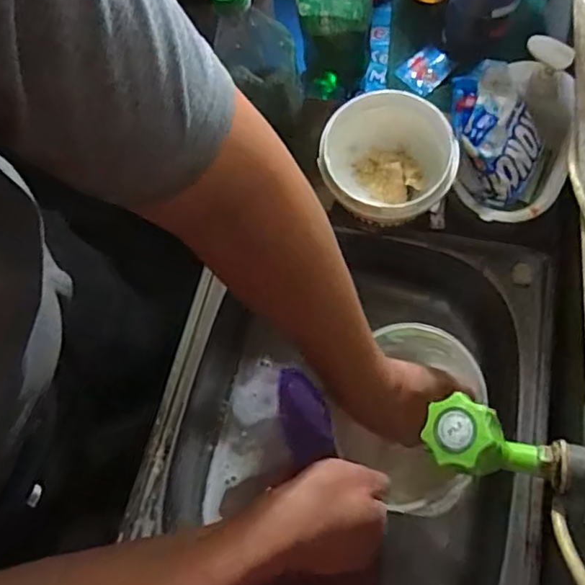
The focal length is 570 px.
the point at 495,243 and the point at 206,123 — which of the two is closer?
the point at 206,123

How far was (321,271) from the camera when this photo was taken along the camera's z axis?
1.328 ft

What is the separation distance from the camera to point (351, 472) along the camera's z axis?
1.475 ft

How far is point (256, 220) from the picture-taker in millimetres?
362

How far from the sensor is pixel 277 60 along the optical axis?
1.670ft

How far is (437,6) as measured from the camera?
0.744 metres

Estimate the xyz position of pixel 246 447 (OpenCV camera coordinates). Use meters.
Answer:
(-0.057, 0.190, 0.758)

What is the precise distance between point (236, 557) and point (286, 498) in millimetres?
50

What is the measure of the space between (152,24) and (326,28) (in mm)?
415

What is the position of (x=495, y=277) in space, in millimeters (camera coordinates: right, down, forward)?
(234, -19, 649)

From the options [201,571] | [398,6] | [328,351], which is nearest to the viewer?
[201,571]

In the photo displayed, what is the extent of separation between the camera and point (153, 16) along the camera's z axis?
0.813 feet

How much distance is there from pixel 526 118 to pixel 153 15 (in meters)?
0.459

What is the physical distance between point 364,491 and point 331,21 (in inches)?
18.66

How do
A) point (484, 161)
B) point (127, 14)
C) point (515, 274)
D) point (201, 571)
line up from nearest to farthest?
point (127, 14) < point (201, 571) < point (484, 161) < point (515, 274)

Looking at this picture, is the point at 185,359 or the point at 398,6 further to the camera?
the point at 398,6

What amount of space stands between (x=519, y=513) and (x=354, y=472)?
0.779 feet

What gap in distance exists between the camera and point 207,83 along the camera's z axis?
287 millimetres

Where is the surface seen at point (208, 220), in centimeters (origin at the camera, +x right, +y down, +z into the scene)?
(-5.2, -4.7, 35.6)

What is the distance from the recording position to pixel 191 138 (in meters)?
0.286

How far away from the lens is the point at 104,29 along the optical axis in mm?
228

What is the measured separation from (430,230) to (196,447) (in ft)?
1.304

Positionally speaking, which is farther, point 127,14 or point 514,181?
point 514,181
